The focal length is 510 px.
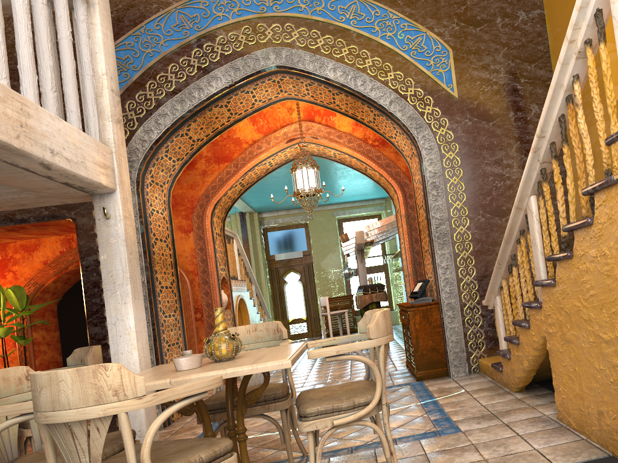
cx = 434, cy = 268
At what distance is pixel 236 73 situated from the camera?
657 cm

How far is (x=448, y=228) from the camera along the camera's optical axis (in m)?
6.90

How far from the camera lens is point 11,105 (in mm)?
3094

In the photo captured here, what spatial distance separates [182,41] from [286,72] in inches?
51.6

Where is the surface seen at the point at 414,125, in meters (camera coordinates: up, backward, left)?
(1.92, -6.89, 0.27)

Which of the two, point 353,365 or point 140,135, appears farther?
point 353,365

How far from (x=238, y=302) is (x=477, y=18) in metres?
7.96

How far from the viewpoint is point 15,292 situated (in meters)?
8.44

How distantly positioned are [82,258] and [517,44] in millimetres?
6306

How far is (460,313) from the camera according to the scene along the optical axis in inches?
270

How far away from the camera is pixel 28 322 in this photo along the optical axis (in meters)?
9.02

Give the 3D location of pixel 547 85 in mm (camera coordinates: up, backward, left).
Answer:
(2609, -7322, -1590)

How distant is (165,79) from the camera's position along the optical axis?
653 cm

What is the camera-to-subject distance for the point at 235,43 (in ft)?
21.9

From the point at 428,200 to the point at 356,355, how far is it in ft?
13.2

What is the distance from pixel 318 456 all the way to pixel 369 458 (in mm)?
1039

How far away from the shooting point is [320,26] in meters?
6.86

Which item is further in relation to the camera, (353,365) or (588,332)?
(353,365)

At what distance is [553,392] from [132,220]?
4.39 metres

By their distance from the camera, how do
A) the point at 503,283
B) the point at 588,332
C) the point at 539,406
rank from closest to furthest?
the point at 588,332
the point at 539,406
the point at 503,283

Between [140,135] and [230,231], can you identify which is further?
[230,231]

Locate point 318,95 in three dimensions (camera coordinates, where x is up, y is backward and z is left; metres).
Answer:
(2.51, -7.47, 1.71)

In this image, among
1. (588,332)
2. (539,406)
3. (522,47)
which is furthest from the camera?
(522,47)
